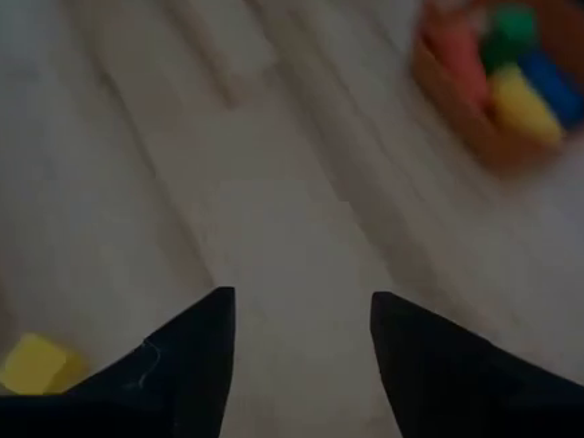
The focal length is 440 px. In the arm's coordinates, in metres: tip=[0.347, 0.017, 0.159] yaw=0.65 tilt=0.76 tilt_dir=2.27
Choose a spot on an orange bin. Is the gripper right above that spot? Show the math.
Orange bin: at (580, 46)
Going straight down, the gripper lands at: (297, 371)
Offset right in the picture ≈ 0.210 m
Offset up in the picture ≈ 0.222 m
Picture right, in the arm's axes = (cos(yaw), sin(yaw)) = (cos(0.65), sin(0.65)) = (0.796, 0.605)
Picture up, in the arm's axes = (-sin(yaw), cos(yaw)) = (-0.605, 0.796)
Move = offset right · picture right + offset up · picture up = 0.210 · (0.796, 0.605) + 0.222 · (-0.605, 0.796) = (0.033, 0.304) m
Goal = tip + move = (0.347, 0.017) + (0.033, 0.304) = (0.380, 0.321) m
Length of the move = √(0.033² + 0.304²) = 0.306 m
Lined up (within 0.02 m)? 0.306 ≥ 0.02, so no
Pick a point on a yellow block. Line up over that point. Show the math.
Yellow block: at (40, 370)
Going straight down, the gripper lands at: (297, 371)
Offset right in the picture ≈ -0.139 m
Offset up in the picture ≈ -0.003 m
Picture right, in the arm's axes = (cos(yaw), sin(yaw)) = (cos(0.65), sin(0.65)) = (0.796, 0.605)
Picture up, in the arm's axes = (-sin(yaw), cos(yaw)) = (-0.605, 0.796)
Move = offset right · picture right + offset up · picture up = -0.139 · (0.796, 0.605) + (-0.003) · (-0.605, 0.796) = (-0.109, -0.086) m
Goal = tip + move = (0.347, 0.017) + (-0.109, -0.086) = (0.238, -0.069) m
Length of the move = √((-0.109)² + (-0.086)²) = 0.139 m
Lined up before moving (within 0.02 m)? 0.139 ≥ 0.02, so no
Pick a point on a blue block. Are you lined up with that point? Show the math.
Blue block: at (551, 82)
Going straight down, the gripper lands at: (297, 371)
Offset right in the picture ≈ 0.192 m
Offset up in the picture ≈ 0.202 m
Picture right, in the arm's axes = (cos(yaw), sin(yaw)) = (cos(0.65), sin(0.65)) = (0.796, 0.605)
Picture up, in the arm's axes = (-sin(yaw), cos(yaw)) = (-0.605, 0.796)
Move = offset right · picture right + offset up · picture up = 0.192 · (0.796, 0.605) + 0.202 · (-0.605, 0.796) = (0.031, 0.277) m
Goal = tip + move = (0.347, 0.017) + (0.031, 0.277) = (0.378, 0.294) m
Length of the move = √(0.031² + 0.277²) = 0.279 m
Lined up (within 0.02 m)? 0.279 ≥ 0.02, so no
